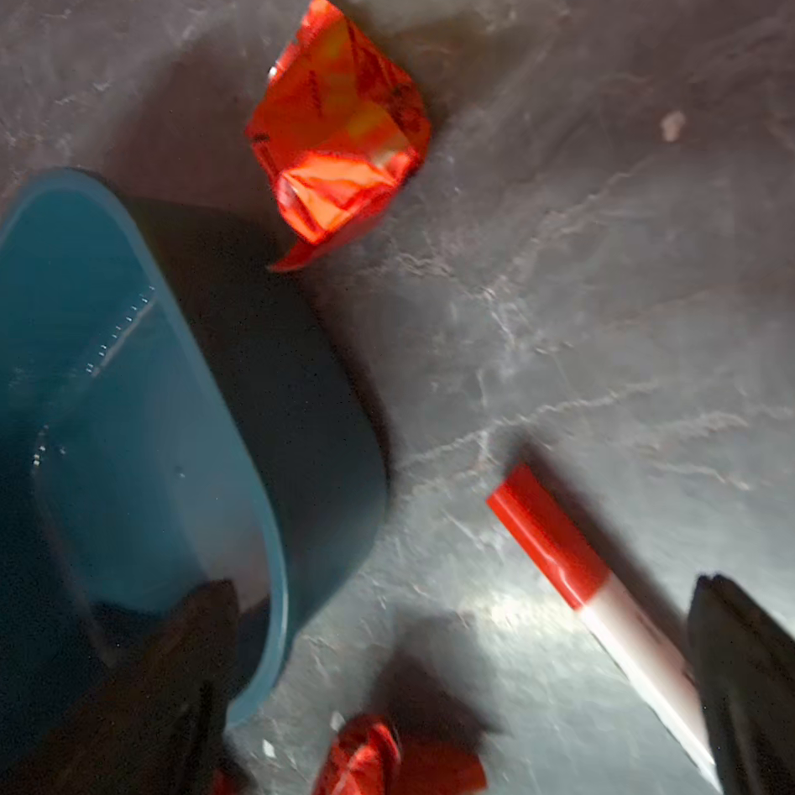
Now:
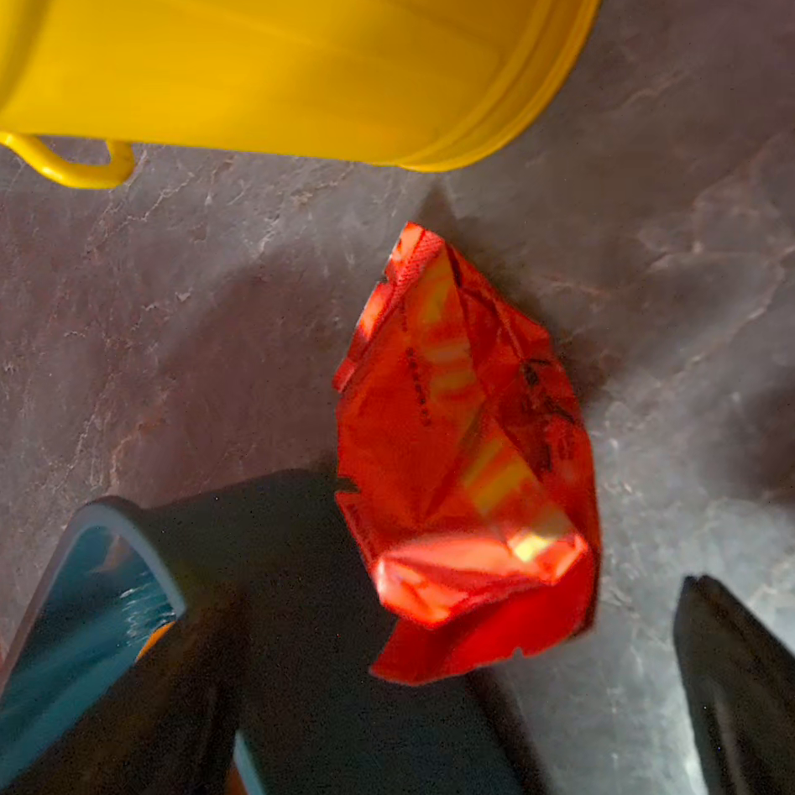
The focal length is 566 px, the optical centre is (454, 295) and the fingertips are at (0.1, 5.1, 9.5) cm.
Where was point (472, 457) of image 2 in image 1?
[350, 115]
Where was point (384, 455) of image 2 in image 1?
[289, 126]
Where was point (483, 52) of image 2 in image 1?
out of view
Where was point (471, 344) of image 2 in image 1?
[357, 78]
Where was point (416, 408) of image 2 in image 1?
[314, 108]
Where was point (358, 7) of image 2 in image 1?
out of view
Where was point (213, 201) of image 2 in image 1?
out of view
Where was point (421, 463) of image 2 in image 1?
[315, 127]
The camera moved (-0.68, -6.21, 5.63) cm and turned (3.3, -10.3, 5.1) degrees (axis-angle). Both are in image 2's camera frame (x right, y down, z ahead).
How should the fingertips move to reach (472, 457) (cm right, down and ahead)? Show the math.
In image 1: (350, 115)
Lens distortion: small, but non-square pixels can throw off triangulation
Estimated depth ≈ 10.3 cm
Right of the camera ≈ 0.3 cm
Down from the camera ≈ 2.8 cm
Offset = (right, down, depth) - fingertips = (0.3, 2.8, 10.3) - (0.1, 5.1, 9.5) = (0.2, -2.3, 0.8) cm
Is that point where the fingertips would close? no
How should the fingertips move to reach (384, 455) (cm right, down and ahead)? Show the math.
In image 1: (289, 126)
Lens distortion: small, but non-square pixels can throw off triangulation
Estimated depth ≈ 11.3 cm
Right of the camera ≈ -1.4 cm
Down from the camera ≈ 3.0 cm
Offset = (right, down, depth) - fingertips = (-1.4, 3.0, 11.3) - (0.1, 5.1, 9.5) = (-1.5, -2.1, 1.8) cm
Is that point where the fingertips would close? no
